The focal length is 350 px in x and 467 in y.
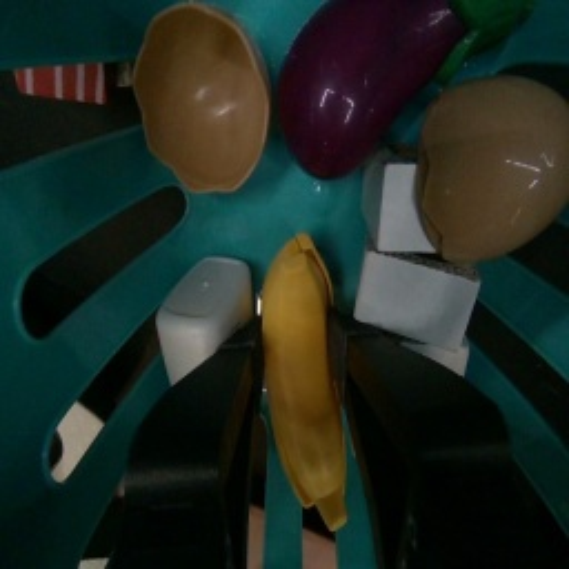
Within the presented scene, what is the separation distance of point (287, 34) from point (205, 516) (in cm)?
11.0

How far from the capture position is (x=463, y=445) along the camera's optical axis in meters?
0.071

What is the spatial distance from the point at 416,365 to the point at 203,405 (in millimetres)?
56

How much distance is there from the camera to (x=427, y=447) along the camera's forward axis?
7.1 cm

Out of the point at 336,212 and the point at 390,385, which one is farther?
the point at 336,212

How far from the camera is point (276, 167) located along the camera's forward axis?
0.137 meters

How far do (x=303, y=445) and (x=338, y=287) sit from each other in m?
0.052

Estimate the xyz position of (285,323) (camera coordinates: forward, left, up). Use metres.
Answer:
(0.129, -0.001, -0.010)

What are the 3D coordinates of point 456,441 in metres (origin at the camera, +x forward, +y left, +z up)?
(0.071, -0.035, -0.024)

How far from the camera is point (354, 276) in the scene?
0.493ft

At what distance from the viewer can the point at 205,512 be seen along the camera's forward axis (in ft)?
0.229

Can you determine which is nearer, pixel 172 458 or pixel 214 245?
pixel 172 458

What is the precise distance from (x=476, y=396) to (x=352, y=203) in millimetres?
78

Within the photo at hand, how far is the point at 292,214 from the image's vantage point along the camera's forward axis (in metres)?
0.143

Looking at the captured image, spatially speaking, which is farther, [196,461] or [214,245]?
[214,245]

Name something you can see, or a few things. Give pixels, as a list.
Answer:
- aubergine (367, 90)
- teal basket (90, 312)
- brown shell-like bowl (205, 94)

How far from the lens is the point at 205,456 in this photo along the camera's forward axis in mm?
71

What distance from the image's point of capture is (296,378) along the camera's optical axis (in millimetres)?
131
